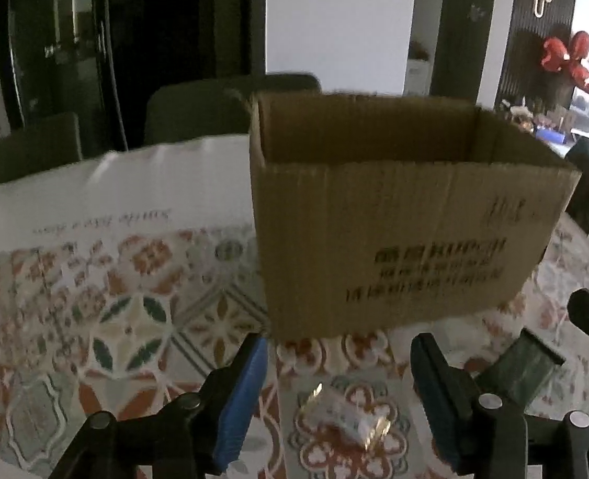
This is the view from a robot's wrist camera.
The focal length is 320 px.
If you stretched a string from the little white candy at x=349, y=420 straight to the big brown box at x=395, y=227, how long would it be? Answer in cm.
roughly 12.6 centimetres
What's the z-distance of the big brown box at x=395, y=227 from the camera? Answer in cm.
roughly 17.4 centimetres
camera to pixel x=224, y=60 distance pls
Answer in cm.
roughly 126.3 centimetres
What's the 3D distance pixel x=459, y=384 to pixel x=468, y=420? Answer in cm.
roughly 1.5 centimetres
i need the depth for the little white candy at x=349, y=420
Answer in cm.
roughly 18.2 centimetres
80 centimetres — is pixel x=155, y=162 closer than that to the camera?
yes
